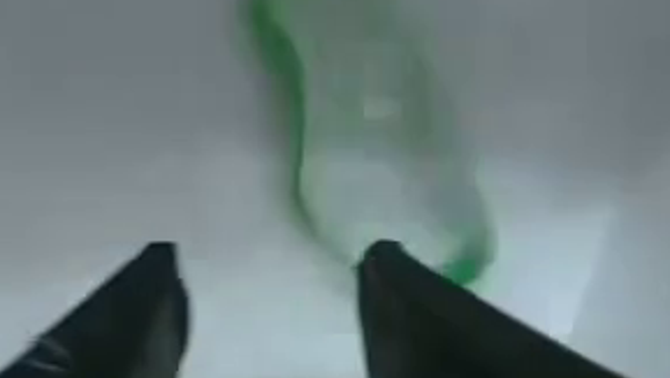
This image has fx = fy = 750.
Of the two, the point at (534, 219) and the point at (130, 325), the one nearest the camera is the point at (130, 325).
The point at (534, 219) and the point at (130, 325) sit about 11.2 cm from each other.
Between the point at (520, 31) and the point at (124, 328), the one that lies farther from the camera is the point at (520, 31).
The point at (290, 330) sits 16.0 cm from the camera.
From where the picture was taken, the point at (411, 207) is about 15.9 cm away.
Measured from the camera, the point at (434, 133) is 15.3 cm away.
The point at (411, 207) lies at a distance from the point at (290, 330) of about 3.6 cm.
